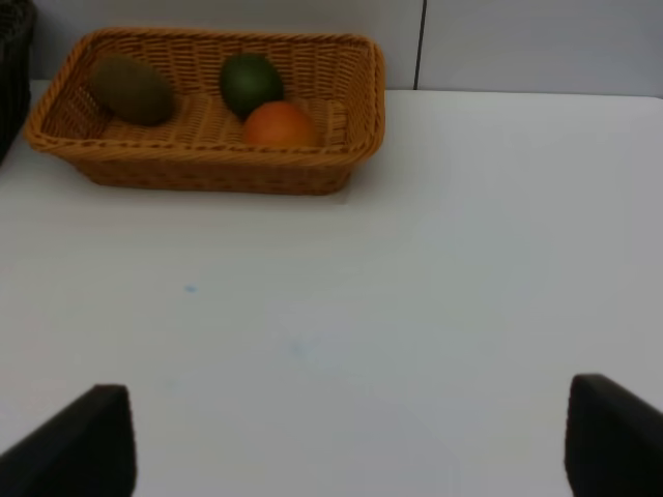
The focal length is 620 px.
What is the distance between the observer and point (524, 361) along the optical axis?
438 millimetres

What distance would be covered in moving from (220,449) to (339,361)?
0.325ft

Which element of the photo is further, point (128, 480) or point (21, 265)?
point (21, 265)

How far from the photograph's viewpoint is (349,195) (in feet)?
1.836

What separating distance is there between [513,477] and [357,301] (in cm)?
16.3

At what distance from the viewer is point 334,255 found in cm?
50.9

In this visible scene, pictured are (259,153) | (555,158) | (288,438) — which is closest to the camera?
(288,438)

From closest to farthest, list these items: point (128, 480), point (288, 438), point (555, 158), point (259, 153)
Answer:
point (128, 480)
point (288, 438)
point (259, 153)
point (555, 158)

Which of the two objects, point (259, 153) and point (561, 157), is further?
point (561, 157)

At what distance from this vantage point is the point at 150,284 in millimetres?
488

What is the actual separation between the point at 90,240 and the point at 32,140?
9.0 cm

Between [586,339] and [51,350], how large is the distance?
0.381 metres

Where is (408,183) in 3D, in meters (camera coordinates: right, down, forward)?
(0.072, -0.064, 0.570)

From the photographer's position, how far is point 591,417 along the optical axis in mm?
104

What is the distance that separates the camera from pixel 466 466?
386mm

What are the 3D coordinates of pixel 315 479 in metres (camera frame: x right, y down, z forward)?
(-0.009, 0.137, 0.380)

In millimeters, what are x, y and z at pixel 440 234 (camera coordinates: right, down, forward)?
(93, -16, 524)

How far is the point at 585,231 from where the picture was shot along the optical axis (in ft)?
1.724

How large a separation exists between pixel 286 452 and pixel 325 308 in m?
0.117

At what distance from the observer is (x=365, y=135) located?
520 mm

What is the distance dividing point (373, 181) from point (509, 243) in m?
0.134

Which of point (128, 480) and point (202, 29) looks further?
point (202, 29)

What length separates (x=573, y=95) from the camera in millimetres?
665
